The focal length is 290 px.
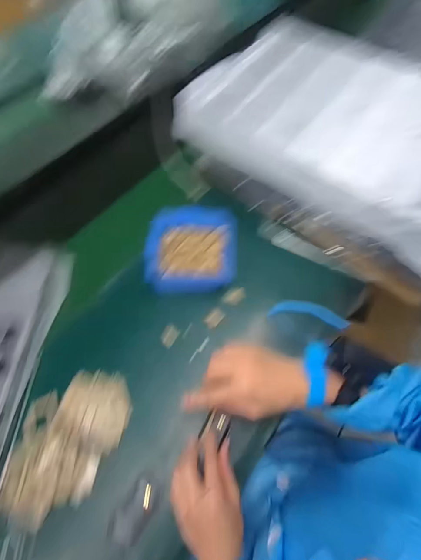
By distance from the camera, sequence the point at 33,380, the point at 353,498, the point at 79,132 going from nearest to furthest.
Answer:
1. the point at 353,498
2. the point at 33,380
3. the point at 79,132

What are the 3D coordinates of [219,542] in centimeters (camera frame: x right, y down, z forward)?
(1.0, 30.2, 33.7)

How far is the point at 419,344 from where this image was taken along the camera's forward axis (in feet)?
4.021

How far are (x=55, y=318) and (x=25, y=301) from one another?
54mm

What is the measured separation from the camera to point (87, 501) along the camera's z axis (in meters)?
0.387

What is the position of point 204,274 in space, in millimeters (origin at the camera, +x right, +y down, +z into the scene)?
(-10, -10, 517)

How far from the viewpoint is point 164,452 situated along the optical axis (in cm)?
40.9

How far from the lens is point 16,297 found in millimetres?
499

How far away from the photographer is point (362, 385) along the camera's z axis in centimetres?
34.7

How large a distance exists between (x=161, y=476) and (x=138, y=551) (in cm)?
8.0

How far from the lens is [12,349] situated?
1.498 ft

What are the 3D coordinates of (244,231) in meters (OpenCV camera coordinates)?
(0.067, -0.096, 0.581)

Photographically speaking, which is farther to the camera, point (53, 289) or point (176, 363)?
point (53, 289)

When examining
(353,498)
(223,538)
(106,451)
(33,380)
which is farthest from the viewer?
(33,380)

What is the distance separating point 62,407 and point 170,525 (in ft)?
0.702

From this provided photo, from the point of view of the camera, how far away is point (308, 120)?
48.8 centimetres

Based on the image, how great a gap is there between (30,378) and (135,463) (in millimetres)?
208

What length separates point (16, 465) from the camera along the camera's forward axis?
40.2 cm

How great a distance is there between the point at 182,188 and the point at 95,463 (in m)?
0.515

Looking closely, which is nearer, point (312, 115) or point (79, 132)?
point (312, 115)

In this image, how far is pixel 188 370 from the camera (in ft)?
1.503

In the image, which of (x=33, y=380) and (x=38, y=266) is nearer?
(x=33, y=380)

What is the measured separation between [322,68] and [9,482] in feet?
2.620
